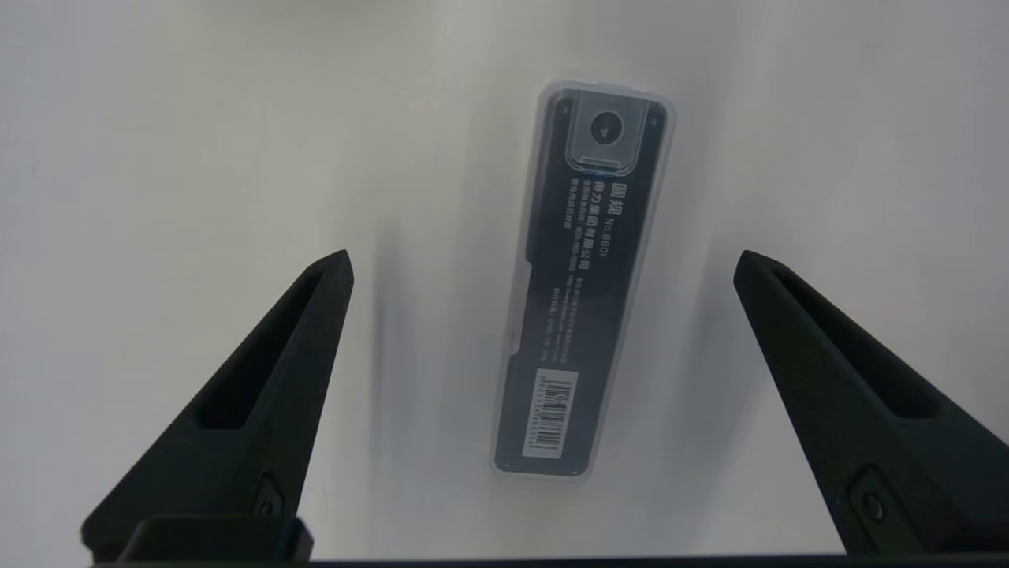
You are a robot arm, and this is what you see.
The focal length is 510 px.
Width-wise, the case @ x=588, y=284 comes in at 3.4 cm.
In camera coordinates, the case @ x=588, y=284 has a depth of 15.3 cm.
